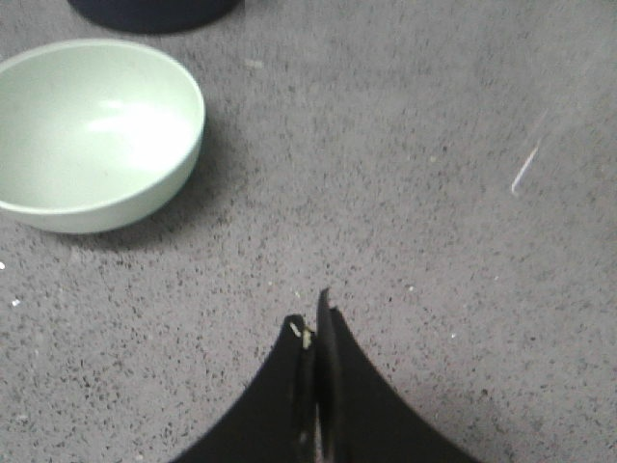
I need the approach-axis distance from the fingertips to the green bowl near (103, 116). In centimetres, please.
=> About 23.5 cm
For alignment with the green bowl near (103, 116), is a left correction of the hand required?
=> Yes
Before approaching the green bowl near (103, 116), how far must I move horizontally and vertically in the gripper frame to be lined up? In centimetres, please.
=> Left: 14.1 cm / up: 2.4 cm
